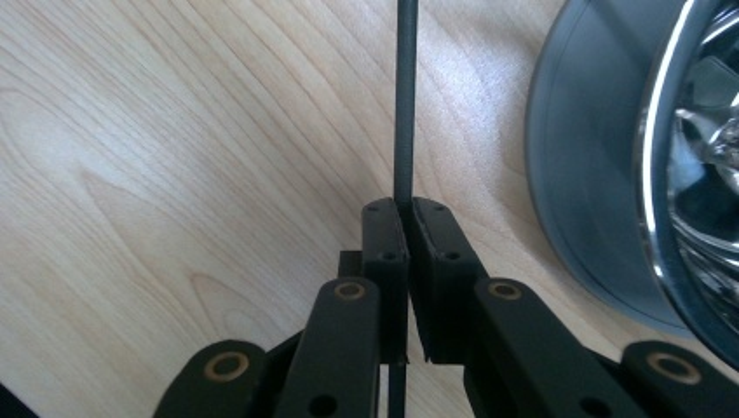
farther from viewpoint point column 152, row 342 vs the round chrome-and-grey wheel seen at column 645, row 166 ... point column 152, row 342
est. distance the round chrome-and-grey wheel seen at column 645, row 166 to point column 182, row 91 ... 0.143m
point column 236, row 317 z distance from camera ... 0.153m
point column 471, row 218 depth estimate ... 0.140m
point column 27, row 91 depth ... 0.139m
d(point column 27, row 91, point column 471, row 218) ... 0.170m
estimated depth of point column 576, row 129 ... 0.128m
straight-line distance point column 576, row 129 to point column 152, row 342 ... 0.183m
